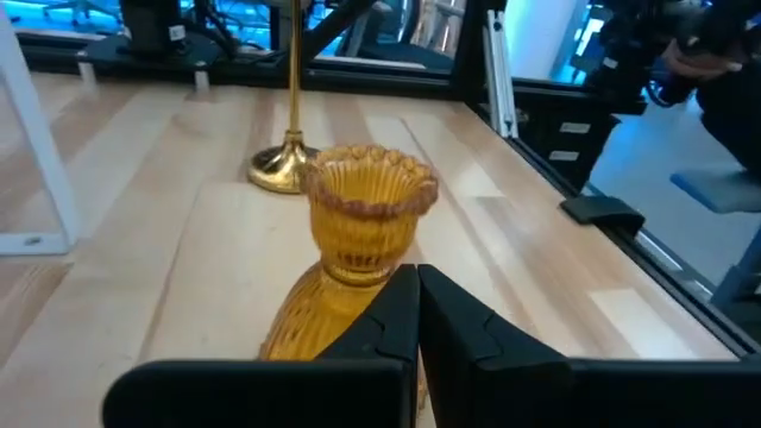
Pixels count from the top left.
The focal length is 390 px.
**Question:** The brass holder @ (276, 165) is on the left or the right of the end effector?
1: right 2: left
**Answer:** 2

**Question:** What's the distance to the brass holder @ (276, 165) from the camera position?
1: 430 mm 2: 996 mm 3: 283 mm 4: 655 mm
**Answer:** 3

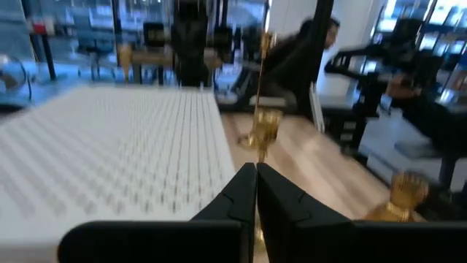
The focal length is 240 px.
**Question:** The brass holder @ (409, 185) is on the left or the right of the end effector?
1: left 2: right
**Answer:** 2

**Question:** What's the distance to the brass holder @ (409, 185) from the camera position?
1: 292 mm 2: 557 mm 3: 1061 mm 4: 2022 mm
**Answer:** 1

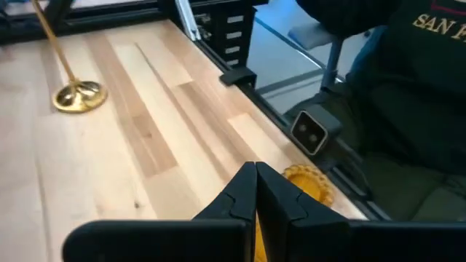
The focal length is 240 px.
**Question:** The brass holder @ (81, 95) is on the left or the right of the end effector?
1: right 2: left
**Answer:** 2

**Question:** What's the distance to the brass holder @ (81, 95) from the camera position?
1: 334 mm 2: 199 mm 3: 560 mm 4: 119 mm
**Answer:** 1

